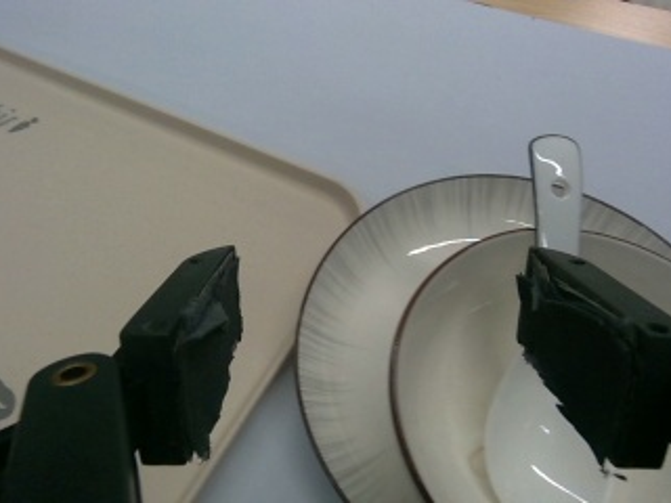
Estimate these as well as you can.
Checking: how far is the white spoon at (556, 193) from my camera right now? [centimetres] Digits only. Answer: 15.8
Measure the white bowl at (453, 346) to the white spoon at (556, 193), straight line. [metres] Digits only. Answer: 0.065
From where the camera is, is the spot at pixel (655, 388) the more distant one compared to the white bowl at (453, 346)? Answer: no
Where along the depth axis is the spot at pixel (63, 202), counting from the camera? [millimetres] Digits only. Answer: 272
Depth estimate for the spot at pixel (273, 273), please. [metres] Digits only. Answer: 0.238
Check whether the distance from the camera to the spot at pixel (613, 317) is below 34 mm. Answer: no
